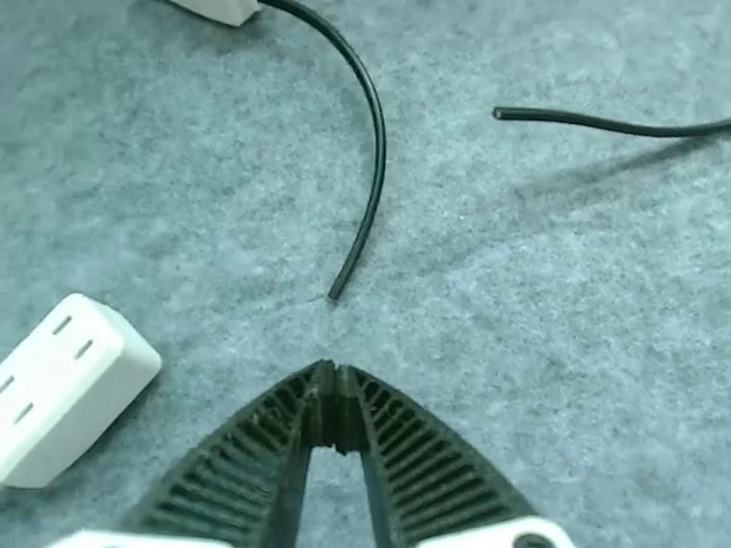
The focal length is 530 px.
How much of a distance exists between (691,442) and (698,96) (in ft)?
0.373

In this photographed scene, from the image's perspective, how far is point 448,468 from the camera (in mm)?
89

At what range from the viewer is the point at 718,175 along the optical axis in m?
0.166

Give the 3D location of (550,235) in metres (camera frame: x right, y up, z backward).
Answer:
(0.059, 0.012, -0.168)

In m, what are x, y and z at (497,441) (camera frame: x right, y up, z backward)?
(0.037, -0.047, -0.150)

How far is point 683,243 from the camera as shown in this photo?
6.29 inches

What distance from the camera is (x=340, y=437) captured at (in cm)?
11.5

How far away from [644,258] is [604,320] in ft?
0.078

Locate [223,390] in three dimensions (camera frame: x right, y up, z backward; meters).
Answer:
(-0.044, -0.036, -0.169)

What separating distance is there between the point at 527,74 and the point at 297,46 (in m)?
0.090

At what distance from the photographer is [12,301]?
0.626ft

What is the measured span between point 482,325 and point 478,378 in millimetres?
16

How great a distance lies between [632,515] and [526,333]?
5.5 cm

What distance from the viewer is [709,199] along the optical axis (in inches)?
6.43

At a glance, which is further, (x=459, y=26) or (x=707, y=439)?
(x=459, y=26)

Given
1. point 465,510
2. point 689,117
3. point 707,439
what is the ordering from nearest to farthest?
1. point 465,510
2. point 707,439
3. point 689,117

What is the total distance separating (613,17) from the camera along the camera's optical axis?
193mm

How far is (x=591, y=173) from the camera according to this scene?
17.3 cm

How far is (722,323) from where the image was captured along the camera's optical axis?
5.91 inches

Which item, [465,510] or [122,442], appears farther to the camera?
[122,442]

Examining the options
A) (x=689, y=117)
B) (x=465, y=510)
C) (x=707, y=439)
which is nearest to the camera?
(x=465, y=510)

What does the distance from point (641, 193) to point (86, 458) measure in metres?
0.193

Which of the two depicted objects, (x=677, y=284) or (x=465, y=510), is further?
(x=677, y=284)
